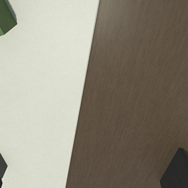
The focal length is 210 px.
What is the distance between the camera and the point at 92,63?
129.1 centimetres

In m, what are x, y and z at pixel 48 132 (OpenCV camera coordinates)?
(-0.102, 0.085, 0.473)

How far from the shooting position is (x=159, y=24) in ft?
3.783

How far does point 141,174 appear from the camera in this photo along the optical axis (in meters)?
1.861

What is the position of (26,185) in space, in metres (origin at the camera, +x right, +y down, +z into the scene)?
(-0.185, 0.253, 0.584)

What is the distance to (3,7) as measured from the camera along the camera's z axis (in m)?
0.317

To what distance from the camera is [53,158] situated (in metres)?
0.521

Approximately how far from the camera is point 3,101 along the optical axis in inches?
16.94

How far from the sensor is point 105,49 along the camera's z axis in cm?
123.9

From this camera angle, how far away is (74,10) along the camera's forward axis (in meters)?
0.332

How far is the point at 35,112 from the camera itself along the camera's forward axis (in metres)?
0.444

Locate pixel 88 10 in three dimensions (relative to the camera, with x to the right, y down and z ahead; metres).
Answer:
(-0.009, -0.132, 0.331)
